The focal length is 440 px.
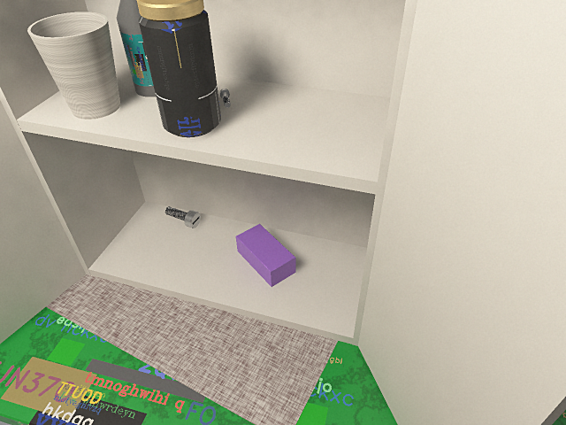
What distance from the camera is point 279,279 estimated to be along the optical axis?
0.68 meters

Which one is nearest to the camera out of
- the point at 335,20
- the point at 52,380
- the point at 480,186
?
the point at 480,186

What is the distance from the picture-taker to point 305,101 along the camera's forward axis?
552mm

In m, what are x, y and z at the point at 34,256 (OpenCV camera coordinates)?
(-0.356, 0.063, 0.629)

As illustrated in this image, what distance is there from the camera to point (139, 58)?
0.54 m

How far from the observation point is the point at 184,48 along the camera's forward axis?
424 millimetres

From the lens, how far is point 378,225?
18.24 inches

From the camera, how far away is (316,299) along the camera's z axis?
66.2 cm

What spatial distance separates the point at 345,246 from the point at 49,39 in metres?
0.51

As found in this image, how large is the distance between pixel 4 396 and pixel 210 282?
305 mm

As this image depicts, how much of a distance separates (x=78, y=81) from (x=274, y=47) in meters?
0.24

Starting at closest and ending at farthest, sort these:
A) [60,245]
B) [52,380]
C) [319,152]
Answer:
[319,152]
[52,380]
[60,245]

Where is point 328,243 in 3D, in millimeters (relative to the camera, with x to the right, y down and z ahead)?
(78, 53, 748)

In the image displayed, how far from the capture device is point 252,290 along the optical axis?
0.68 m

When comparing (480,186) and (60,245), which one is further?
(60,245)

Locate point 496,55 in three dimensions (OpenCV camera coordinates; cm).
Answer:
(12.3, -9.1, 25.4)

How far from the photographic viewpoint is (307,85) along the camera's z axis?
0.58 m

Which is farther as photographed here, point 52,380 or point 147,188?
point 147,188

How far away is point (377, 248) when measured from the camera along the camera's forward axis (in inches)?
18.84

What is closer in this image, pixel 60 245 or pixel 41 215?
pixel 41 215

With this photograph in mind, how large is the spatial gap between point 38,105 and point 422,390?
0.56 meters

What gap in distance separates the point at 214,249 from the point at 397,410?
37.7cm

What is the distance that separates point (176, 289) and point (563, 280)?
54.9cm
